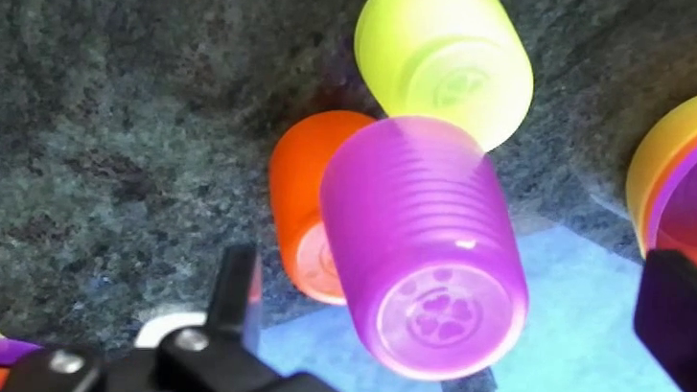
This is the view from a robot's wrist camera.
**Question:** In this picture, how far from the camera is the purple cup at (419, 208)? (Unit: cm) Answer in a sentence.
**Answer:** From the lens, the purple cup at (419, 208) is about 23.3 centimeters away.

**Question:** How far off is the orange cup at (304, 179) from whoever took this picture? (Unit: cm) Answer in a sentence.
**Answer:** Along the camera's viewing axis, the orange cup at (304, 179) is 32.7 centimeters out.

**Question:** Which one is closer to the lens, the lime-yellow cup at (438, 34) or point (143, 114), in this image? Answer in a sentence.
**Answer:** Looking at the lime-yellow cup at (438, 34) and point (143, 114), the camera sits closer to the lime-yellow cup at (438, 34).

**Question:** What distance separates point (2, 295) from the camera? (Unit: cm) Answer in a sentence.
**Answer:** The range from the camera to point (2, 295) is 41.1 centimeters.

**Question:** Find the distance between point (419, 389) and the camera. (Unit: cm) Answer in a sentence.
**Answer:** Relative to the camera, point (419, 389) sits at a depth of 46.7 centimeters.

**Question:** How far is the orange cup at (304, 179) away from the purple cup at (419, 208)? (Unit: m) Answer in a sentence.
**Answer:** The straight-line distance between the orange cup at (304, 179) and the purple cup at (419, 208) is 0.105 meters.

